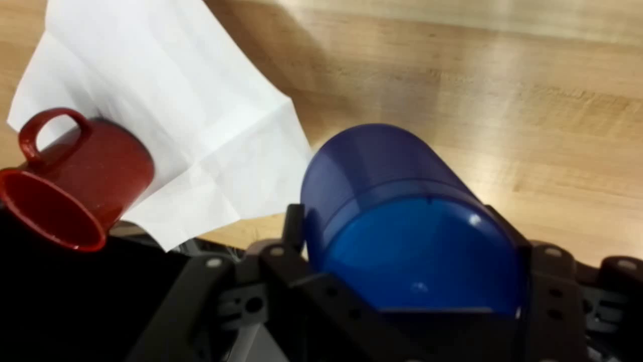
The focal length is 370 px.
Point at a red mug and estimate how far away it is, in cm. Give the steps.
Location: (105, 168)
Endpoints: (32, 229), (110, 121)
Span in pixels = sqrt((110 - 32)^2 + (229 - 121)^2) = 133 px
True span: about 10.4 cm
Distance from the camera = focal length * true span / span in pixels = 370 * 10.4 / 133 = 28.9 cm
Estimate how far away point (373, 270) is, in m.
0.120
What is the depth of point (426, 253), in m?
0.119
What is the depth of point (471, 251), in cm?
11.9
